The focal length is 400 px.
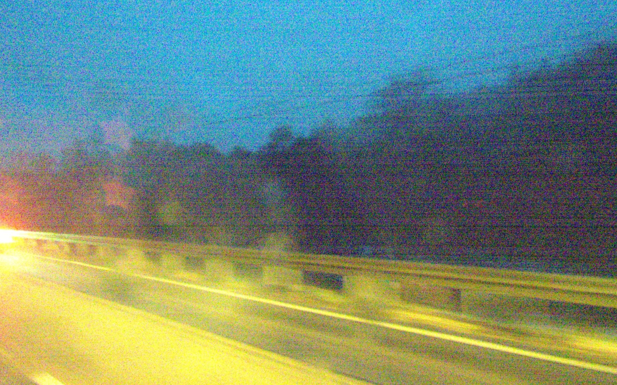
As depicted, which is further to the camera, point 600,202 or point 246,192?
point 246,192

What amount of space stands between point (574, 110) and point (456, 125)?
7.95m

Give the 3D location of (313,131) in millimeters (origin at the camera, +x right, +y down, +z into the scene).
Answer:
(882, -9872, 66316)

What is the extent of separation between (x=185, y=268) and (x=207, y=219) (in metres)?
10.7

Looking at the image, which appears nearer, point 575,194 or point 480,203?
point 575,194

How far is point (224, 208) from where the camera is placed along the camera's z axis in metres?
43.4

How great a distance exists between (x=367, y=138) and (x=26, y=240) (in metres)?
24.7

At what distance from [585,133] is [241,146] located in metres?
57.2

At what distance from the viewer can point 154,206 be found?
41972 millimetres

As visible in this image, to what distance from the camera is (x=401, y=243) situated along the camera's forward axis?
30552mm

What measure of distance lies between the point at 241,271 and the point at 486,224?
3570 centimetres

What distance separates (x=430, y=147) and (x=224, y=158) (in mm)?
41323

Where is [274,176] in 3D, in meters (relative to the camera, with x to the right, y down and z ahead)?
(-4.91, -2.24, 56.43)

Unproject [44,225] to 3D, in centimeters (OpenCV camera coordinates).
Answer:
(-3867, 476, 5739)

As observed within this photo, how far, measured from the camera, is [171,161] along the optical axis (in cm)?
7742

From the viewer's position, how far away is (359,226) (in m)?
33.5

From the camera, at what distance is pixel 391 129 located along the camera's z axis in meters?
29.1

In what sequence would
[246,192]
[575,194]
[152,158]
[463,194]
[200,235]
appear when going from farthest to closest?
[152,158] > [246,192] > [200,235] > [463,194] > [575,194]

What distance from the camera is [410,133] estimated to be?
1296 inches

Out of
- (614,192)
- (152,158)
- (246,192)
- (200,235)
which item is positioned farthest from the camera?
(152,158)

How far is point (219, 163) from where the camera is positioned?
6192 cm

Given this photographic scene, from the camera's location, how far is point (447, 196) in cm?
3597
